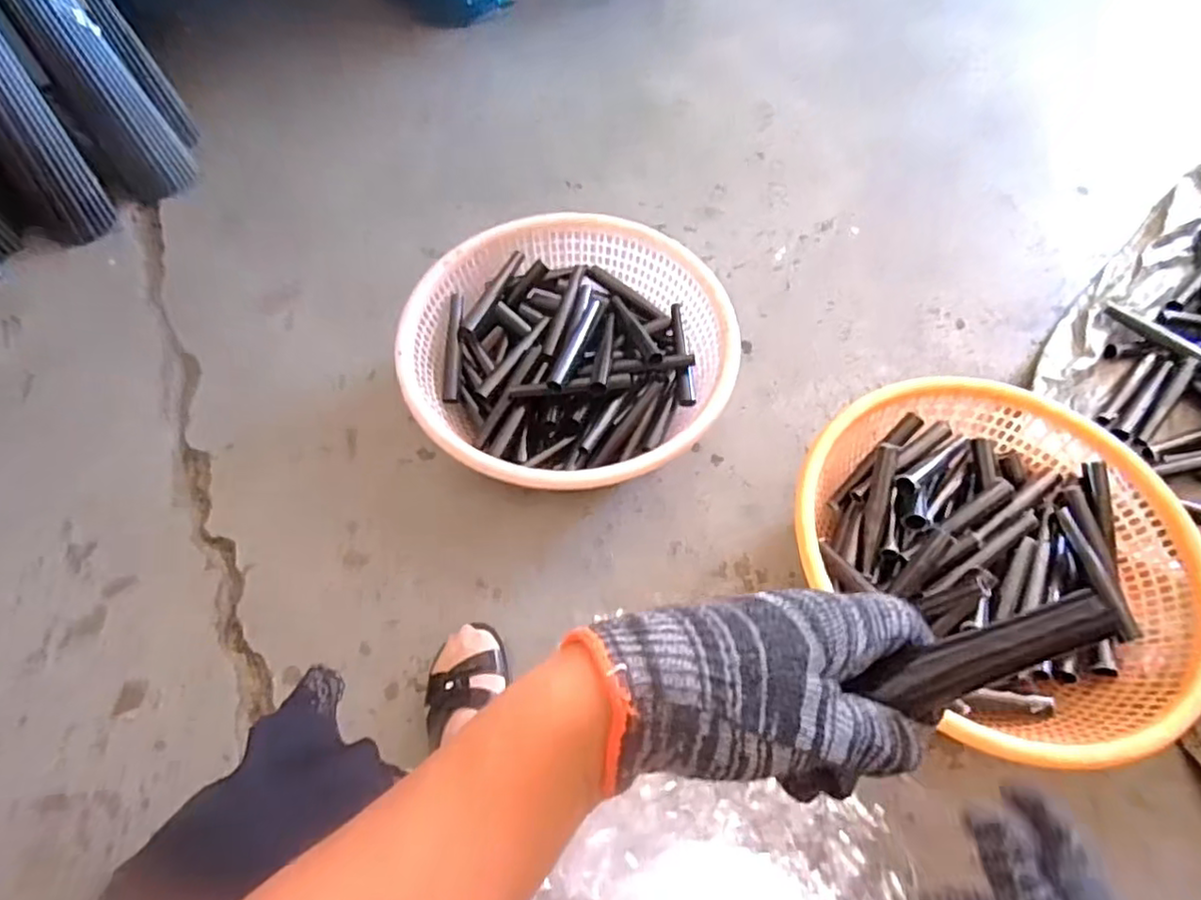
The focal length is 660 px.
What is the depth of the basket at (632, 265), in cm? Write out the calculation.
Endpoints: (394, 352), (741, 352)
True size ≈ 45.2 cm
Size in the image = 741 - 394 = 347 px
Depth = focal length · true size / size in the image = 660 · 45.2 / 347 = 86.0 cm
